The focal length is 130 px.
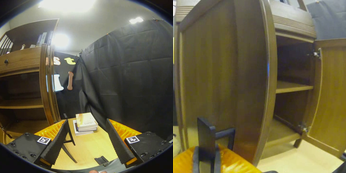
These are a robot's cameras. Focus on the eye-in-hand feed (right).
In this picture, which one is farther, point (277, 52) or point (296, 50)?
point (277, 52)

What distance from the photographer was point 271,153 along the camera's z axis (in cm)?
66.4

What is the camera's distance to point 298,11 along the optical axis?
487 millimetres

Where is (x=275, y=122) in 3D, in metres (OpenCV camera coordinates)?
(0.124, 0.270, 0.852)

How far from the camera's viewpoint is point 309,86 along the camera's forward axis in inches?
23.11

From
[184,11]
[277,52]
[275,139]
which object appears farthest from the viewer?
[277,52]

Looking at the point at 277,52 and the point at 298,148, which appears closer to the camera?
the point at 298,148

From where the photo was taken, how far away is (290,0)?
605 mm

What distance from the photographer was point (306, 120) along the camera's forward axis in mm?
645

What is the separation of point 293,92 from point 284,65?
192mm

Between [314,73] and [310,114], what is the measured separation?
227mm

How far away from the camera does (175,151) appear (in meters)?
0.425

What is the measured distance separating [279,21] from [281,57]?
38.4cm

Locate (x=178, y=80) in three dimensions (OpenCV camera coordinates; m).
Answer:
(-0.219, -0.016, 0.298)

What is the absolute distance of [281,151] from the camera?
685mm

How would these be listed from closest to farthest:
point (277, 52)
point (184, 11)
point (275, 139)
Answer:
point (184, 11), point (275, 139), point (277, 52)

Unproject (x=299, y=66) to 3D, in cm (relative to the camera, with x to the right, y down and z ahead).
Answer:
(22.5, -11.2, 68.1)

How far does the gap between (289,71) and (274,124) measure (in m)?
0.384

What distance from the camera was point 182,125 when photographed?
1.070ft

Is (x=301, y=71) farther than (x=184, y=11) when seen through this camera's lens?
Yes

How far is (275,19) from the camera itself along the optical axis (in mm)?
425

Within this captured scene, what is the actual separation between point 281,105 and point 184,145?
66.5cm

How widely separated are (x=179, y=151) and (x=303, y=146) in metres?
0.719
